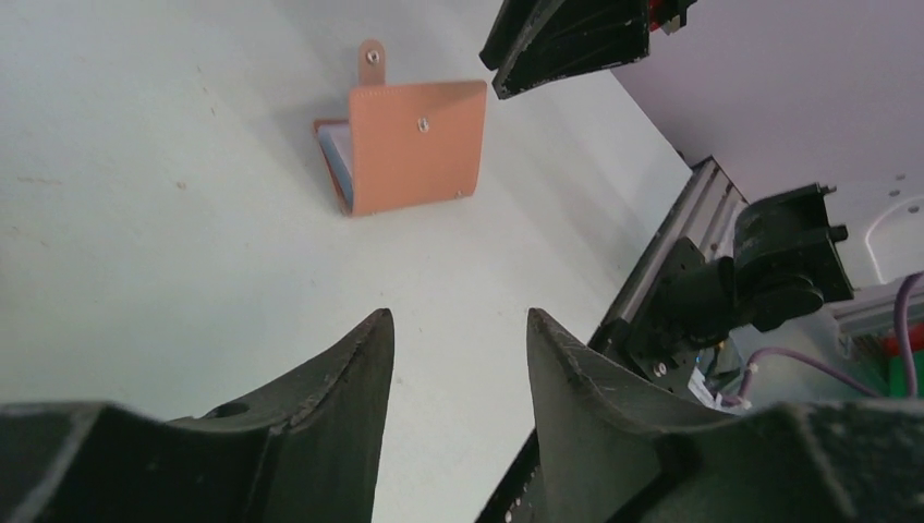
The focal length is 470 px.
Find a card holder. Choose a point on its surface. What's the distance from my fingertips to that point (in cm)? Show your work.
Where the fingertips would meet: at (459, 319), depth ≈ 14.9 cm
Card holder: at (415, 122), depth ≈ 29.2 cm
Ahead = object depth - fingertip depth = 29.2 - 14.9 = 14.3 cm
Right of the fingertips ≈ -2.9 cm
Down from the fingertips ≈ -10.5 cm
Distance = √(ahead² + right² + down²) = √(14.3² + (-2.9)² + (-10.5)²) = 18.0 cm
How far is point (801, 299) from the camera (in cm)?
33.2
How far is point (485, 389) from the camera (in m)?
0.303
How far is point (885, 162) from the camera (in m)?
0.545
